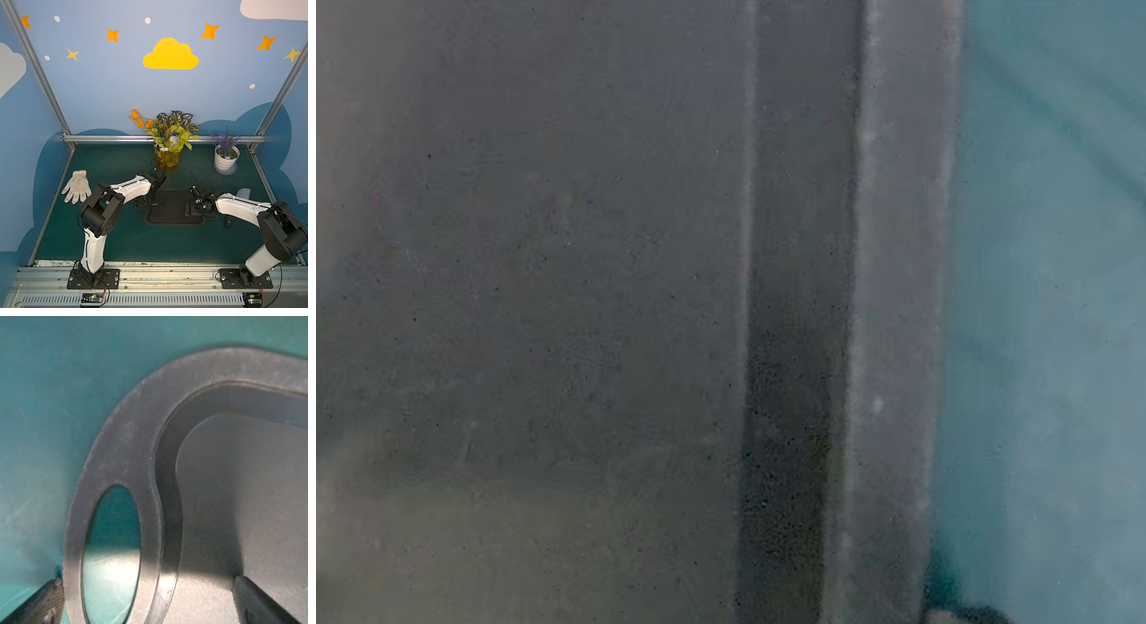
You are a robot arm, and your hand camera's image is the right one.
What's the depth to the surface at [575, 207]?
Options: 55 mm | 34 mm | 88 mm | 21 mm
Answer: 88 mm
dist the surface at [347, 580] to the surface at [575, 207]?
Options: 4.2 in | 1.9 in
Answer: 1.9 in
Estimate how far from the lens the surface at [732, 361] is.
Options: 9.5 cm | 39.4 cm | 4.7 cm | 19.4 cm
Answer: 9.5 cm
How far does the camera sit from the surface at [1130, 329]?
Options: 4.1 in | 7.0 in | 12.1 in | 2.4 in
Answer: 4.1 in
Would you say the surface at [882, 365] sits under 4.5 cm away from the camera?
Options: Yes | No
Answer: No
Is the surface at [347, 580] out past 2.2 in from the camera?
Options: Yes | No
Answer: Yes
